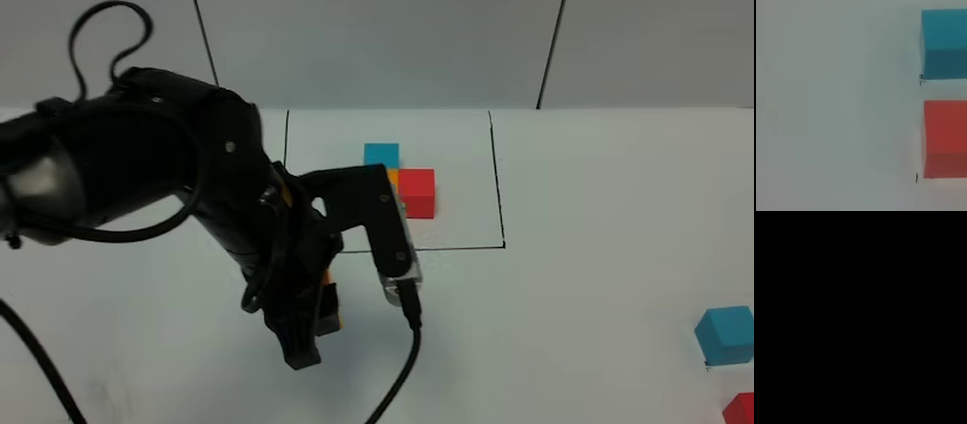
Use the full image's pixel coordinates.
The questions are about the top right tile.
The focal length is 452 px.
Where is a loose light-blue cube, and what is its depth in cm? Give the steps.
Pixel: (950, 40)
Edges: (949, 9), (950, 78)
Apparent span = sqrt((950 - 949)**2 + (78 - 9)**2) = 69 px
Real span ~ 5.2 cm
Depth = focal length * real span / apparent span = 452 * 5.2 / 69 = 34.1 cm
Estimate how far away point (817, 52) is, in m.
0.365
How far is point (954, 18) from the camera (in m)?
0.341
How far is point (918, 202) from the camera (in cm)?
28.4
